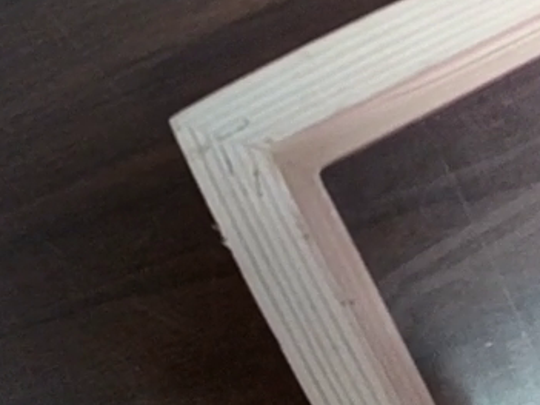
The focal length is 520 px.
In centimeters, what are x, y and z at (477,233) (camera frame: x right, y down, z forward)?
(4.4, 0.7, 10.5)

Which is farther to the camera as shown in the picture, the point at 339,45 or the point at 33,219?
the point at 33,219

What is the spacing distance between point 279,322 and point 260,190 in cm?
2.3

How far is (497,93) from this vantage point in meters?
0.104

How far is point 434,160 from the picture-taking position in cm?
10.6

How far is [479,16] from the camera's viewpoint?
0.286 ft

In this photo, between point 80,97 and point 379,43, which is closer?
point 379,43

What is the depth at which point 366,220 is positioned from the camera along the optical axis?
0.108m

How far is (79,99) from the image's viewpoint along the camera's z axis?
115 millimetres

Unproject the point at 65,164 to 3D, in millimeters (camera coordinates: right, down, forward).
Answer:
(-48, -9, 116)

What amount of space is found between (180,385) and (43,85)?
0.078 metres

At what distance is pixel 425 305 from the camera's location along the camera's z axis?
0.348ft

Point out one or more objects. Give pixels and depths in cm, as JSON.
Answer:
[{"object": "bare counter", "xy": [19, 103], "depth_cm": 11.7}]

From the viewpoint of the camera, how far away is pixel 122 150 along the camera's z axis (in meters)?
0.114

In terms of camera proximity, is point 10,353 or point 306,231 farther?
point 10,353

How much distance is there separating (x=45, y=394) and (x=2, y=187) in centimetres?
5.3

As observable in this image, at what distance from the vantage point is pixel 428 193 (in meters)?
0.106

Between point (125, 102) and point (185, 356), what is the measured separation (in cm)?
5.9
